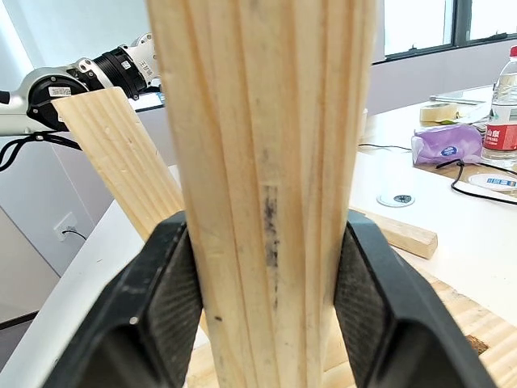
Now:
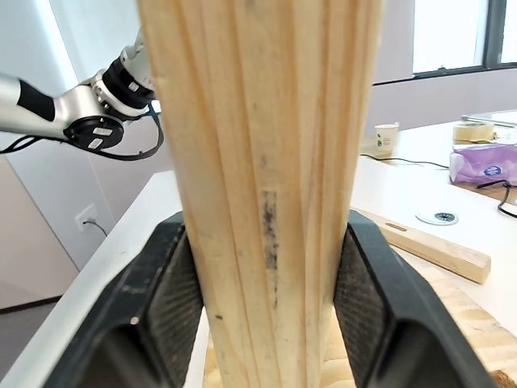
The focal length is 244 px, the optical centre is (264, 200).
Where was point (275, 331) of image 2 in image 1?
moved
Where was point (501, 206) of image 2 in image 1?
[454, 184]
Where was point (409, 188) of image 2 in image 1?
[374, 173]
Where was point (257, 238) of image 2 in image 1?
moved
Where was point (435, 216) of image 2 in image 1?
[394, 198]
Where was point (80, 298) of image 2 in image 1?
[57, 309]
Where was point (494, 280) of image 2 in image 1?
[441, 254]
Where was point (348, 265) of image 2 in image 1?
on the gripper
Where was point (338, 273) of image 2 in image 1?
on the gripper
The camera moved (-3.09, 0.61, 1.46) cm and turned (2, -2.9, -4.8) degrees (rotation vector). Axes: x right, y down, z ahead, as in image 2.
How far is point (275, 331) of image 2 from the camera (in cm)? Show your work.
In image 1: it moved, so can't triangulate
Depth by eye ≈ 7.7 cm
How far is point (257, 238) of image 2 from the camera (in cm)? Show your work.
In image 1: it moved, so can't triangulate
Depth by eye ≈ 6.3 cm
